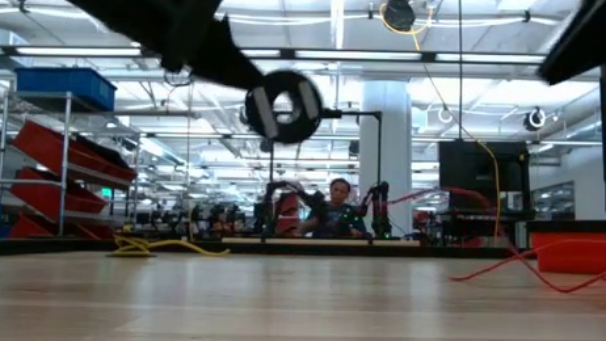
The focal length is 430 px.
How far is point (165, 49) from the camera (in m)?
0.29
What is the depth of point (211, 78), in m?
0.37
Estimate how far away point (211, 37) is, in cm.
34.8
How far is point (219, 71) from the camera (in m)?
0.37
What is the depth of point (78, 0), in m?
0.33
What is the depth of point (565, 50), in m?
0.28
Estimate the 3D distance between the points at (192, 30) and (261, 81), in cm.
11.2
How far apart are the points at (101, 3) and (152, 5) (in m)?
0.04
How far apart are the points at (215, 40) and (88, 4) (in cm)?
9.8
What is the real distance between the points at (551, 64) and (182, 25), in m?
0.25
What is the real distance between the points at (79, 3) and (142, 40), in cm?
5.1
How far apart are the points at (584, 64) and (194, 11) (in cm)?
25.8
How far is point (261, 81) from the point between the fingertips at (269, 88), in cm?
1.2
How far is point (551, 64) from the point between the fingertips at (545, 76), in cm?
2.1
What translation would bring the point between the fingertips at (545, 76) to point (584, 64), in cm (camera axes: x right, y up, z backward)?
1.0, 0.0, 2.8
